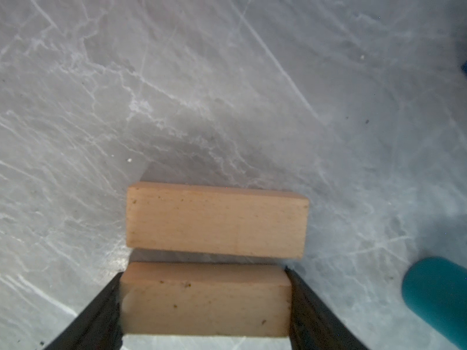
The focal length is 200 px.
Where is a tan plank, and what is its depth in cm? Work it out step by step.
Pixel: (201, 219)
Edge pixels: (126, 214), (305, 226)
Size in pixels = sqrt((305 - 126)^2 + (226 - 214)^2) = 179 px
Actual size ≈ 7.4 cm
Distance from the camera = focal length * actual size / size in pixels = 200 * 7.4 / 179 = 8.3 cm
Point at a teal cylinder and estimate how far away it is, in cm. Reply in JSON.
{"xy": [437, 280], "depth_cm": 8.8}
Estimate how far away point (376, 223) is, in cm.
9.6
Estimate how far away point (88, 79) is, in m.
0.090
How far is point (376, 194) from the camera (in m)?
0.094
